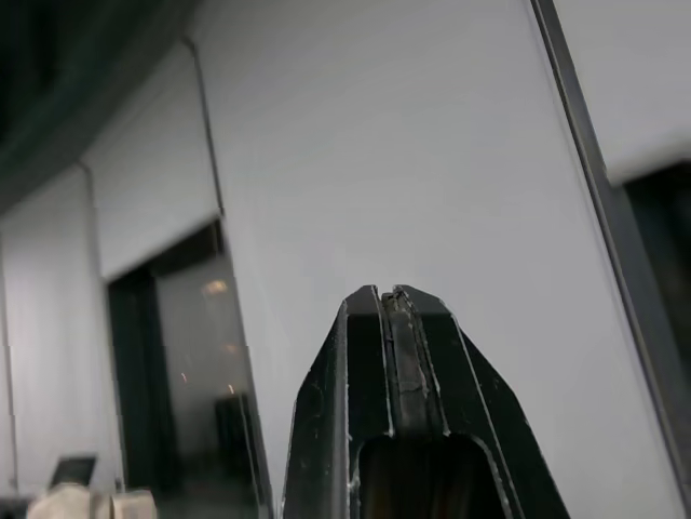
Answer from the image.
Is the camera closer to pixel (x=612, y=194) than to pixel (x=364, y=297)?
No
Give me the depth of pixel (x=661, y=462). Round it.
72 centimetres
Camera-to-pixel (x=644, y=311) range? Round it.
73 centimetres
